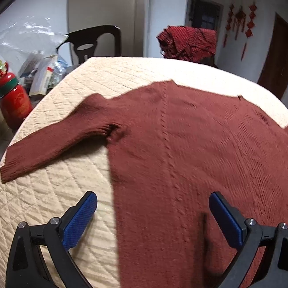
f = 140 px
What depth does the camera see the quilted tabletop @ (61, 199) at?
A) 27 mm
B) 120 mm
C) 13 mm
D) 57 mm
B)
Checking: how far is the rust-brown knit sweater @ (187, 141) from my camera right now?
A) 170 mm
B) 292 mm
A)
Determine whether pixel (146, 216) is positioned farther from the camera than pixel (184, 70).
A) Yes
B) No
B)
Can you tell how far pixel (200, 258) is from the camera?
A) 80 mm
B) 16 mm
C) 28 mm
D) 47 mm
A)
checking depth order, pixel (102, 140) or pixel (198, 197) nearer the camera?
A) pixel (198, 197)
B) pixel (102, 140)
A)
